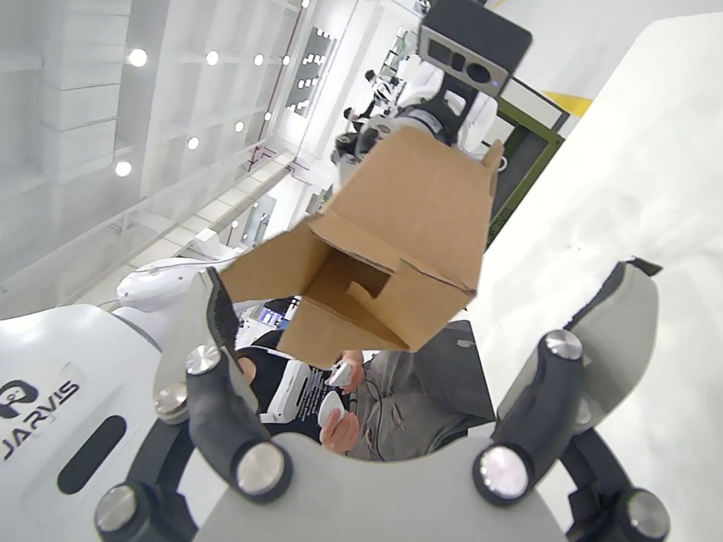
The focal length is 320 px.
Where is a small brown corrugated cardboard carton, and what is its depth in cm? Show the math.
Position in the image: (384, 267)
Endpoints: (341, 191), (448, 320)
Size in pixels = sqrt((448 - 341)**2 + (320 - 191)**2) = 168 px
Real size ~ 8.7 cm
Distance = focal length * real size / size in pixels = 320 * 8.7 / 168 = 16.6 cm
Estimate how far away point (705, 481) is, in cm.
21.7
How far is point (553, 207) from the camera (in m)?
0.537
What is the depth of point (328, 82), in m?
6.068
